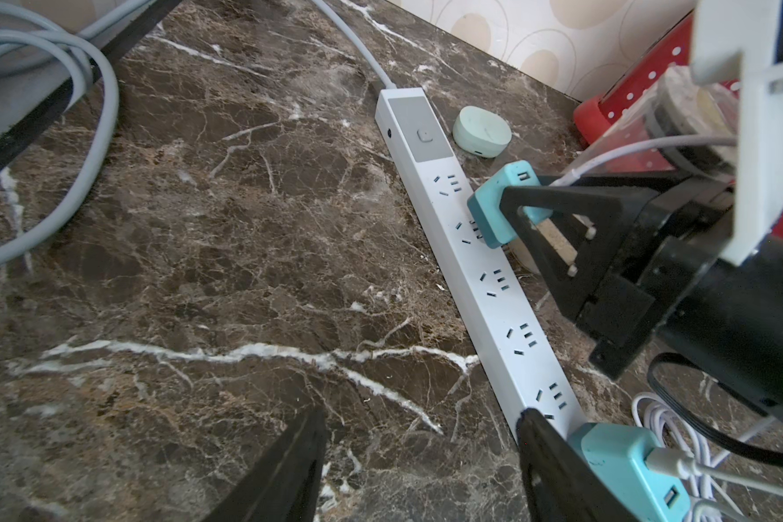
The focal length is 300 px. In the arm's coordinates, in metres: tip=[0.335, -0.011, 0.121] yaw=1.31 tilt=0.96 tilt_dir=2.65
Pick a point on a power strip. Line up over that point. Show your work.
Power strip: pixel (496, 295)
Spot straight below the gripper: (364, 417)
Offset right in the picture: about 0.087 m
Offset up in the picture: about 0.076 m
Picture right, in the arm's axes = (cos(yaw), sin(yaw)) = (cos(1.31), sin(1.31)) = (0.258, 0.966)
Picture up, in the arm's axes = (-sin(yaw), cos(yaw)) = (-0.966, 0.258)
Move = offset right * picture right + offset up * picture up = 0.087 * (0.258, 0.966) + 0.076 * (-0.966, 0.258) = (-0.051, 0.104) m
Goal = tip + move = (0.335, -0.011) + (-0.051, 0.104) = (0.284, 0.093) m
Distance to move = sqrt((-0.051)^2 + 0.104^2) = 0.116 m
Lined up to begin with (within 0.02 m)? 0.116 >= 0.02, so no
